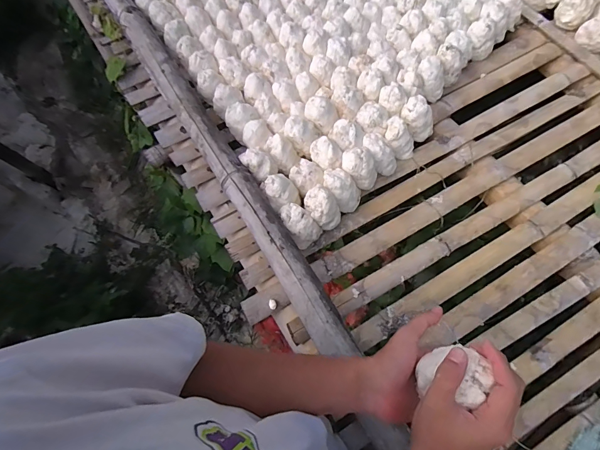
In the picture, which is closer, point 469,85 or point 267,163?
point 267,163

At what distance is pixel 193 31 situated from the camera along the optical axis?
84.0 cm

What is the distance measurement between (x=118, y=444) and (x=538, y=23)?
1.227 meters

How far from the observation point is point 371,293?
670 mm

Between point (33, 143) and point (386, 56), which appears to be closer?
point (386, 56)

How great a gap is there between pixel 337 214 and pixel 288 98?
29.8cm

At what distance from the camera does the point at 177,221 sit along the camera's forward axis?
3.816ft

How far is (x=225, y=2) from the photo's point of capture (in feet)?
2.843

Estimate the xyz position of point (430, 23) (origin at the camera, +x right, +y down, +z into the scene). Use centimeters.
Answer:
(31.6, -48.6, 84.6)

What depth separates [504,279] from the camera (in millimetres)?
684

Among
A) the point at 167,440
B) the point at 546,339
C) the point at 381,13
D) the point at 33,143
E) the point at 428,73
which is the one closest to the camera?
the point at 167,440

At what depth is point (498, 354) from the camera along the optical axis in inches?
13.92

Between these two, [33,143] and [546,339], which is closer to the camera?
[546,339]

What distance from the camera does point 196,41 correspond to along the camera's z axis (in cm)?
82.5

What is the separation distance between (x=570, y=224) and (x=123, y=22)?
3.540 ft

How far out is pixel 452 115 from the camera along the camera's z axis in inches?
33.11

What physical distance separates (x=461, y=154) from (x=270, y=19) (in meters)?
0.557

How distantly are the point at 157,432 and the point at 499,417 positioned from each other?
0.998 ft

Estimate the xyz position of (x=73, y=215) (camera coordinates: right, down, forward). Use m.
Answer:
(-0.953, -0.038, 1.476)

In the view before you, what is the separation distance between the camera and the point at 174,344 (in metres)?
0.312

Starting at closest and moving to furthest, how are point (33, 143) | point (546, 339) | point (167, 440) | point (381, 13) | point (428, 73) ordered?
point (167, 440)
point (546, 339)
point (428, 73)
point (381, 13)
point (33, 143)

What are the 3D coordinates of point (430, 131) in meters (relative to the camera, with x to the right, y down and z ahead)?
(0.293, -0.209, 0.787)

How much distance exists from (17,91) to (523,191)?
2160 mm
